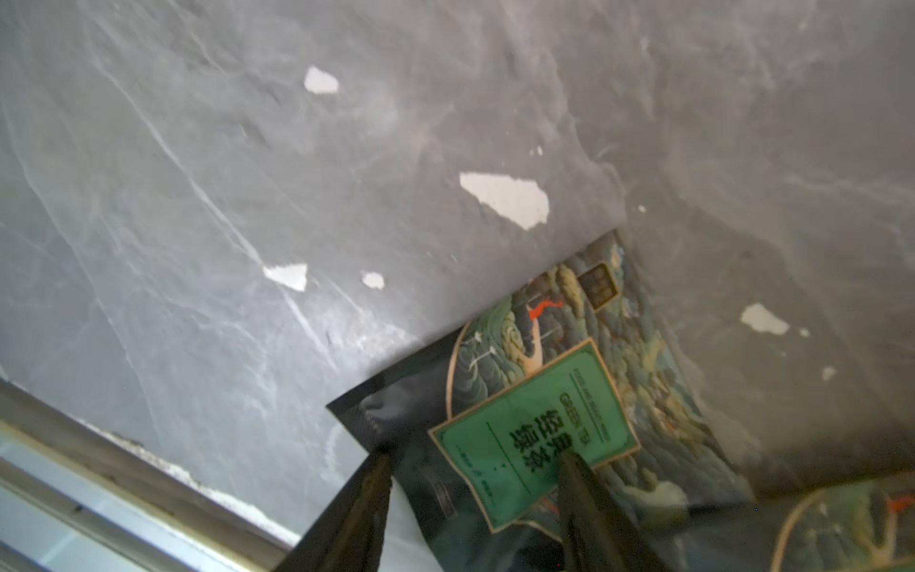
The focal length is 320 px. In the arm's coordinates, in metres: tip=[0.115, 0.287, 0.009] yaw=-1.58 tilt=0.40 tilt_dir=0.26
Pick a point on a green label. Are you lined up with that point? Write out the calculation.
Green label: at (503, 442)
Spot straight below the gripper: (469, 471)
Error right in the image ≈ 0.010 m
Error up in the image ≈ 0.010 m
Image right, in the arm's axes = (cos(yaw), sin(yaw)) = (cos(-1.58), sin(-1.58)) = (-0.009, -1.000)
Image up, in the arm's axes = (-sin(yaw), cos(yaw)) = (1.000, -0.009)
Move = error right × image right + error up × image up = 0.010 × (-0.009, -1.000) + 0.010 × (1.000, -0.009) = (0.010, -0.010) m
New position = tip + move = (0.115, 0.287) + (0.010, -0.010) = (0.125, 0.277) m
Distance to move = √(0.010² + (-0.010)²) = 0.014 m
Lined up (within 0.02 m)? 0.014 < 0.02, so yes
